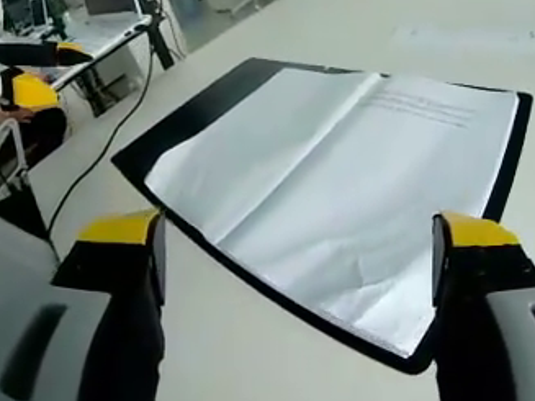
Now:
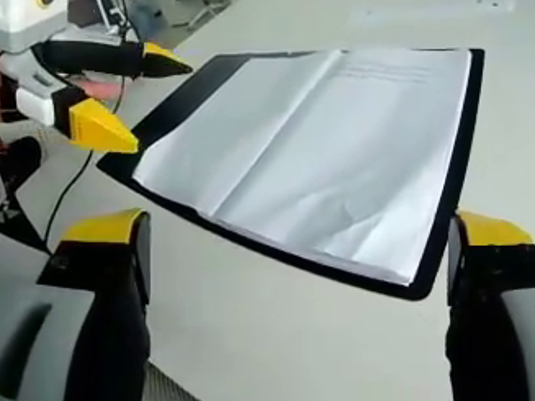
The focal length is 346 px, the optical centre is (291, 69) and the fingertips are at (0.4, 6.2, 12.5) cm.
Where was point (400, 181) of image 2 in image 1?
[422, 243]
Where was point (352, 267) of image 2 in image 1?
[354, 331]
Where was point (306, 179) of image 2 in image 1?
[323, 221]
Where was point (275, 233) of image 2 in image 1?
[281, 278]
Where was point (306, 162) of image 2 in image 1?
[326, 202]
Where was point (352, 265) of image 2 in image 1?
[354, 329]
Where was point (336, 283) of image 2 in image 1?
[338, 344]
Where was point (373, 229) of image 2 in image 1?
[383, 296]
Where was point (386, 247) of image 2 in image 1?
[393, 319]
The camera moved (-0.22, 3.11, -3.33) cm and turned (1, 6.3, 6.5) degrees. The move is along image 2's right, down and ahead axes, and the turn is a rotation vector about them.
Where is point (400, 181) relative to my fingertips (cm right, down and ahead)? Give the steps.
Match in image 1: (422, 243)
Lens distortion: too large to triangulate
Depth by eye ≈ 26.0 cm
Right of the camera ≈ 8.8 cm
Down from the camera ≈ 9.1 cm
Offset = (right, down, depth) - fingertips = (8.8, 9.1, 26.0) - (0.4, 6.2, 12.5) = (8.4, 2.9, 13.5) cm
Between the fingers? no
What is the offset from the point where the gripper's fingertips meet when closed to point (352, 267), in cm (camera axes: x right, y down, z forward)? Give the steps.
Match in image 1: (354, 331)
Lens distortion: too large to triangulate
Depth by eye ≈ 21.3 cm
Right of the camera ≈ 4.3 cm
Down from the camera ≈ 14.0 cm
Offset = (right, down, depth) - fingertips = (4.3, 14.0, 21.3) - (0.4, 6.2, 12.5) = (3.9, 7.8, 8.8) cm
Between the fingers? no
